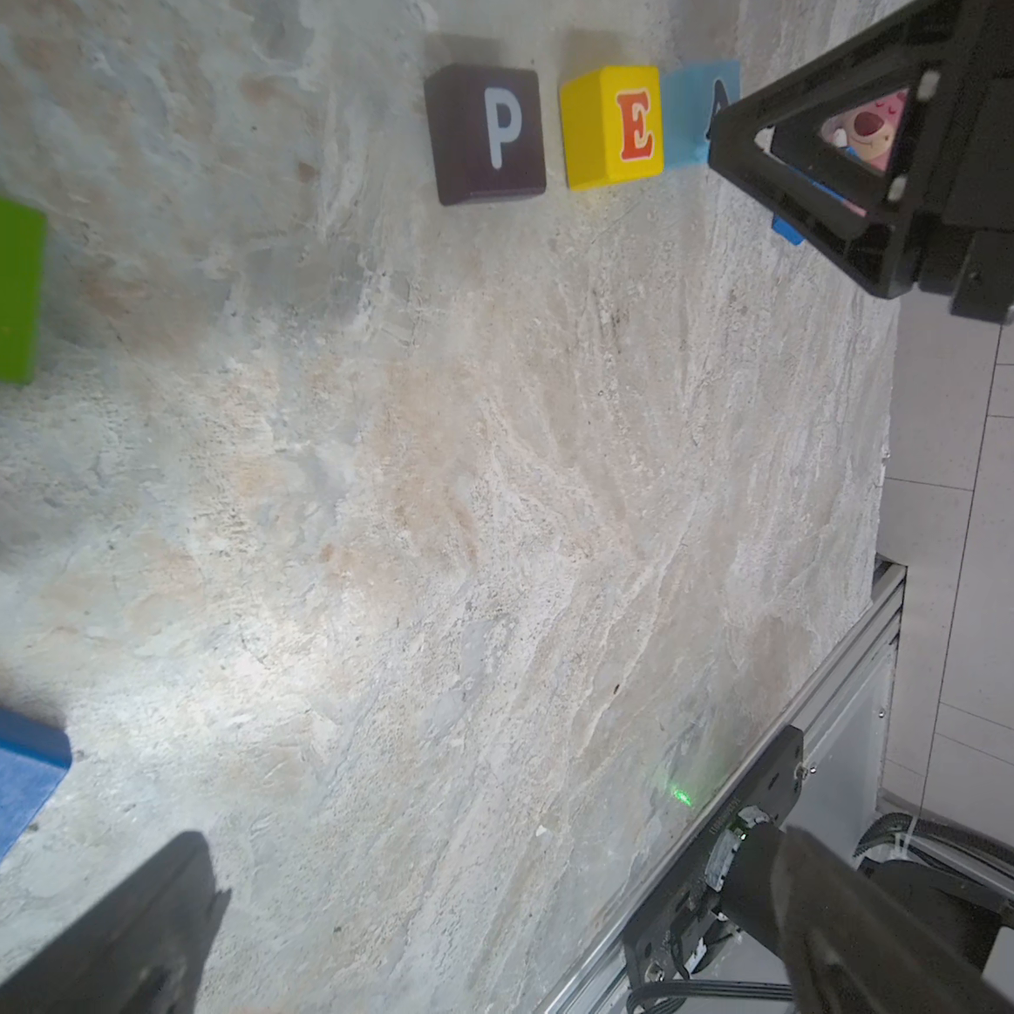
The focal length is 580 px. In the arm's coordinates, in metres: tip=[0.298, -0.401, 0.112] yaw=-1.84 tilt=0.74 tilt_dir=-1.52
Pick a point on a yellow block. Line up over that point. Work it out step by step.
Yellow block: pixel (612, 100)
Going straight down, the gripper lands at: (276, 643)
Gap right in the image ≈ 0.104 m
Gap up in the image ≈ 0.142 m
Image right, in the arm's axes = (cos(yaw), sin(yaw)) = (cos(-1.84), sin(-1.84)) = (-0.266, -0.964)
Image up, in the arm's axes = (-sin(yaw), cos(yaw)) = (0.964, -0.266)
Move = gap right × image right + gap up × image up = 0.104 × (-0.266, -0.964) + 0.142 × (0.964, -0.266) = (0.109, -0.138) m
Target = tip + move = (0.298, -0.401) + (0.109, -0.138) = (0.407, -0.539) m
Distance to move = √(0.109² + (-0.138)²) = 0.176 m
Lined up already (within 0.02 m)? 0.176 ≥ 0.02, so no
